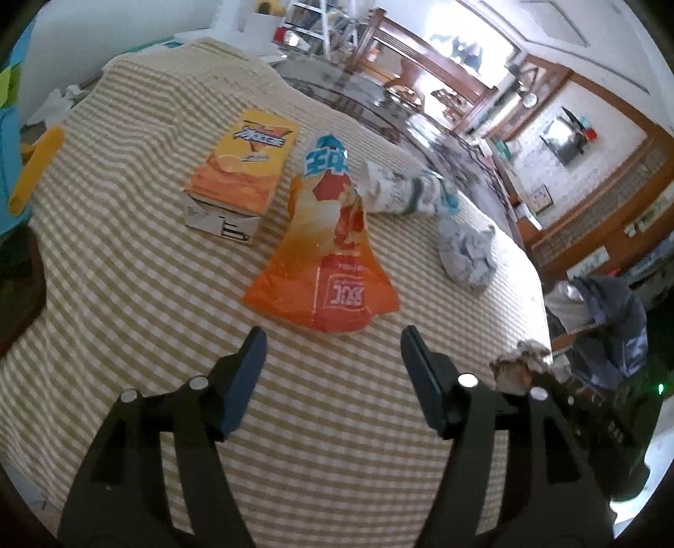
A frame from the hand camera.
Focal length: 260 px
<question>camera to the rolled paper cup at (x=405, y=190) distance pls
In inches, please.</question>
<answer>Relative to the camera, the rolled paper cup at (x=405, y=190) sits at a depth of 8.9 inches.</answer>
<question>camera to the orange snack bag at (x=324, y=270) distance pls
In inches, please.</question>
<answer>Relative to the camera, the orange snack bag at (x=324, y=270) sits at a depth of 6.0 inches.</answer>
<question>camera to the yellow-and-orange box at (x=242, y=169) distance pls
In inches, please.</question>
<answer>Relative to the camera, the yellow-and-orange box at (x=242, y=169) sits at a depth of 6.5 inches.</answer>
